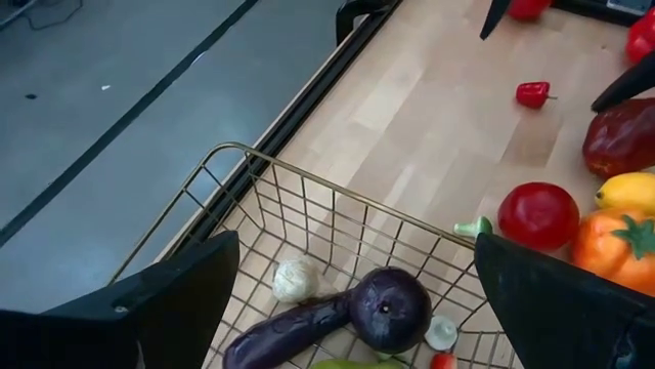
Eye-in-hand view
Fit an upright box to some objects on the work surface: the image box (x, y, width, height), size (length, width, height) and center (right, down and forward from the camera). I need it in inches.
- small red pepper: [516, 82, 40, 28], [1.6, 0.9, 1.1], [10.3, -4.4, 16.6] in

